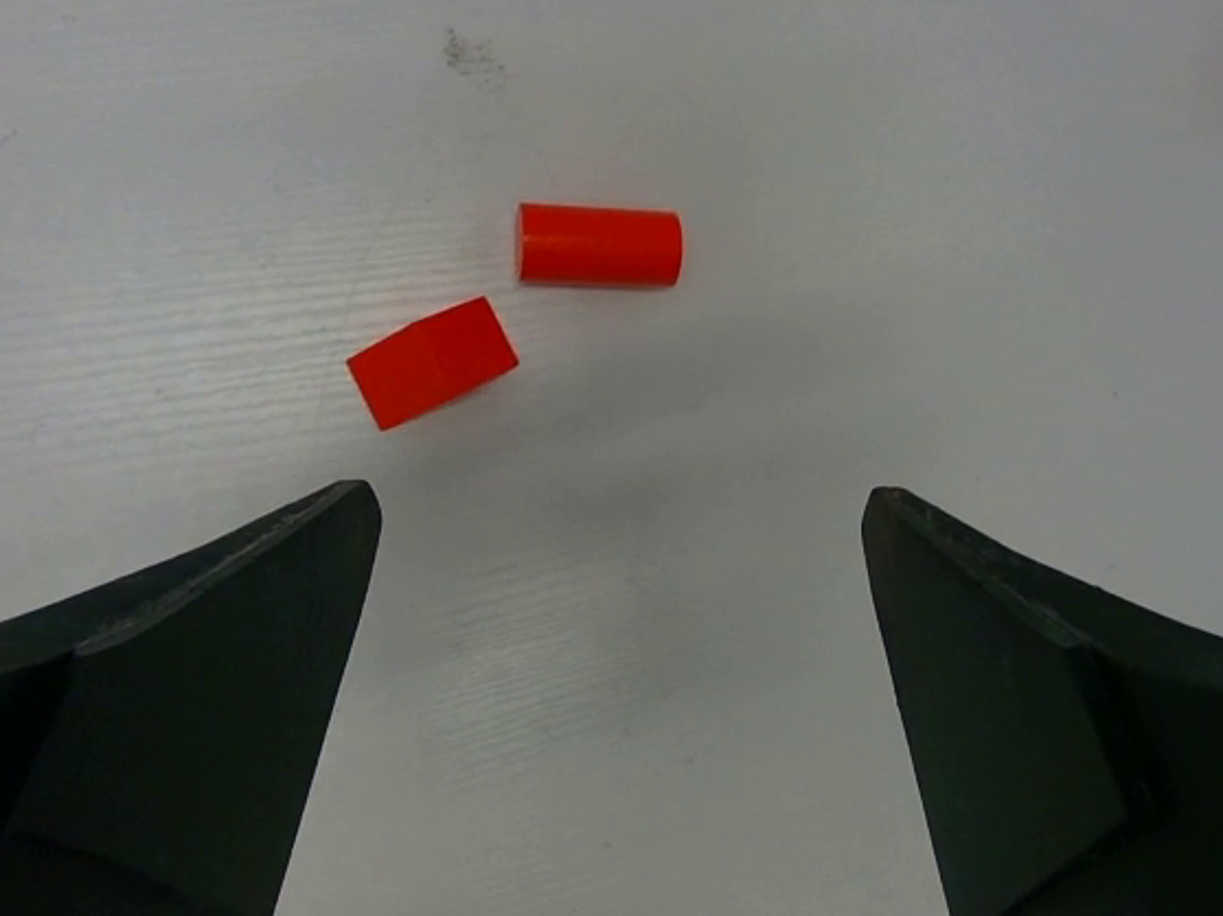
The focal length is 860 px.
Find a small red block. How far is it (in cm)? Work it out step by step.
Pixel: (452, 349)
Edge pixels: (363, 396), (500, 327)
Span in pixels = √((500 − 363)² + (396 − 327)²) = 153 px
Actual span ≈ 4.7 cm
Distance = focal length × actual span / span in pixels = 860 × 4.7 / 153 = 26.4 cm
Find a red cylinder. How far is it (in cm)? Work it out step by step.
Pixel: (568, 244)
Edge pixels: (519, 241), (683, 252)
Span in pixels = √((683 − 519)² + (252 − 241)²) = 164 px
Actual span ≈ 5.1 cm
Distance = focal length × actual span / span in pixels = 860 × 5.1 / 164 = 26.7 cm
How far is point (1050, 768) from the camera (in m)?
0.081
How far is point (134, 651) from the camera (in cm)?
8.1
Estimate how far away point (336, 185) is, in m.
0.261
